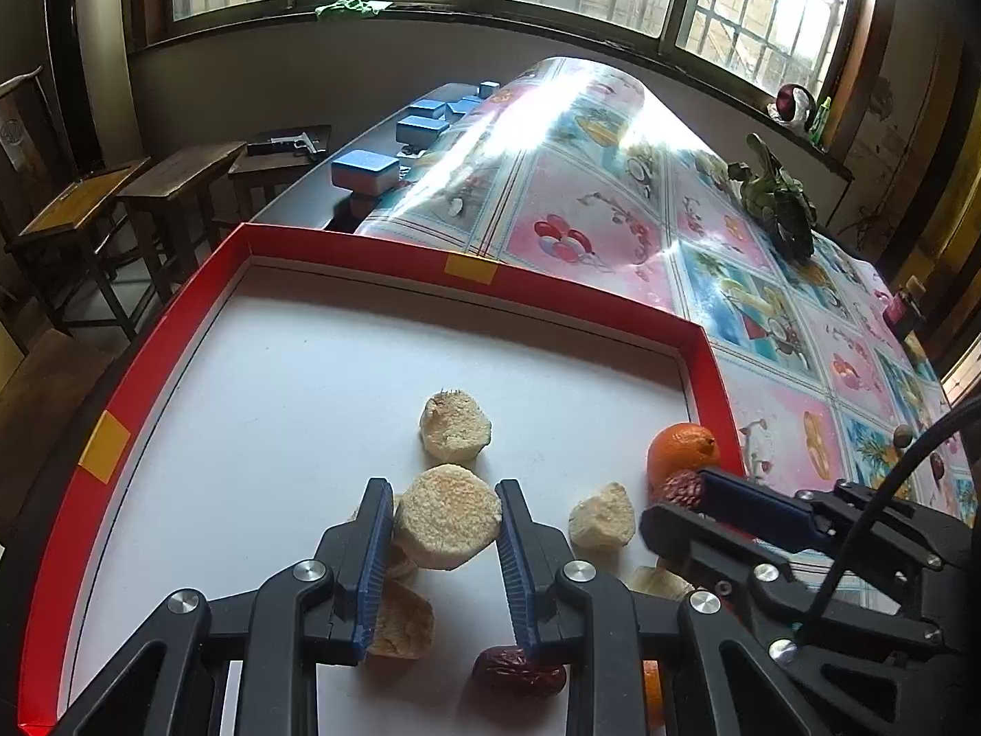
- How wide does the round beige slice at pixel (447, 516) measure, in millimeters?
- Around 28 mm, I'd say.
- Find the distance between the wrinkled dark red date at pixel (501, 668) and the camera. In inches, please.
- The depth is 4.4 in.
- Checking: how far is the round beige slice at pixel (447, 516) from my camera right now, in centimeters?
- The camera is 10.6 cm from the round beige slice at pixel (447, 516).
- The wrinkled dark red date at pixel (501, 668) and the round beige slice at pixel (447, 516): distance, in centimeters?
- The distance is about 5.7 cm.
